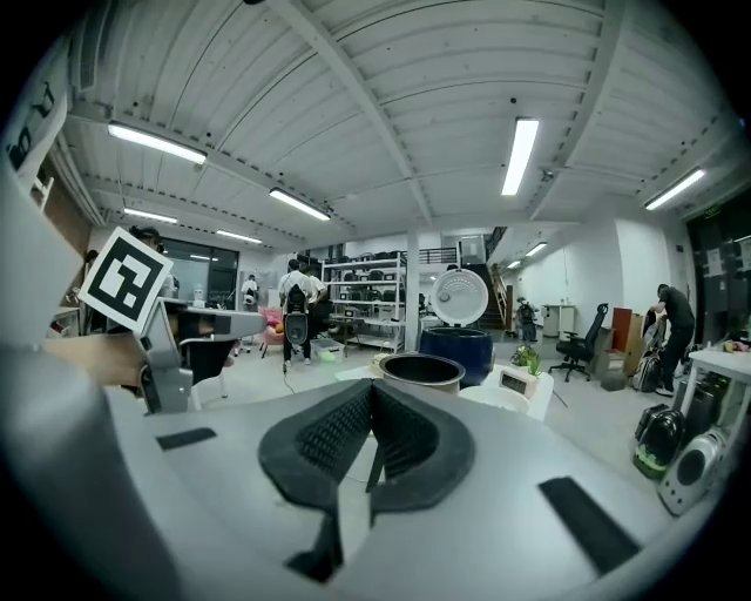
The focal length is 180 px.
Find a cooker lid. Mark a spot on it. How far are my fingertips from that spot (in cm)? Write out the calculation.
Where the fingertips would meet: at (364, 377), depth ≈ 10.7 cm
Cooker lid: at (458, 292), depth ≈ 79.4 cm
Forward = object depth - fingertip depth = 79.4 - 10.7 = 68.7 cm
Right of the fingertips ≈ 40.1 cm
Down from the fingertips ≈ -6.0 cm
Distance = √(forward² + right² + down²) = √(68.7² + 40.1² + (-6.0)²) = 79.8 cm
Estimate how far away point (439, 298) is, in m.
0.829
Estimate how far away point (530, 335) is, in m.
3.000
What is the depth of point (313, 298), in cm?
283.4
